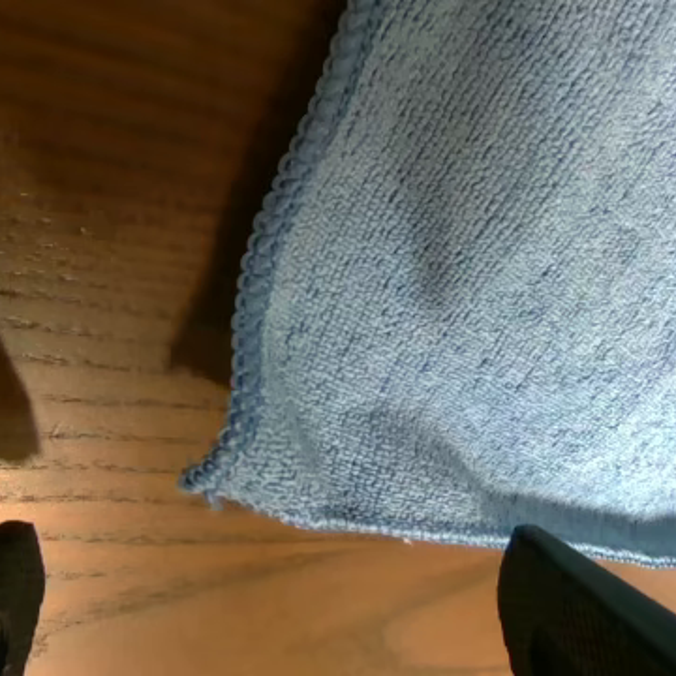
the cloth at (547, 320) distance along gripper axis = 0.052 m.
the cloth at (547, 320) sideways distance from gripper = 0.063 m right.
